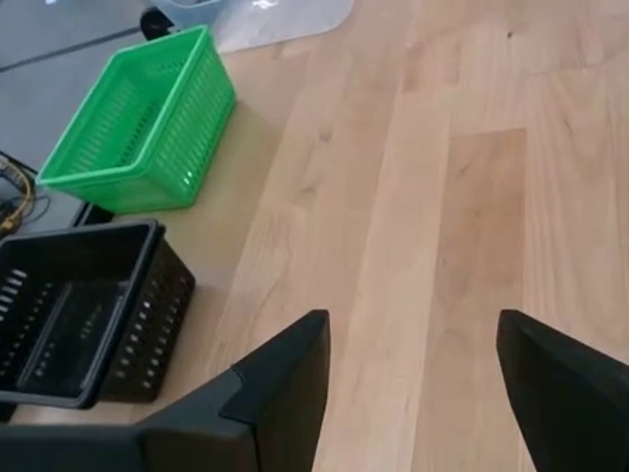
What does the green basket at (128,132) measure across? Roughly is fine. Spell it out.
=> One hundred eighteen millimetres.
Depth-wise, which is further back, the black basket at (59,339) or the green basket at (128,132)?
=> The green basket.
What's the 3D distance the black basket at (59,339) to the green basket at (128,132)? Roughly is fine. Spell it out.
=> One hundred ninety millimetres.
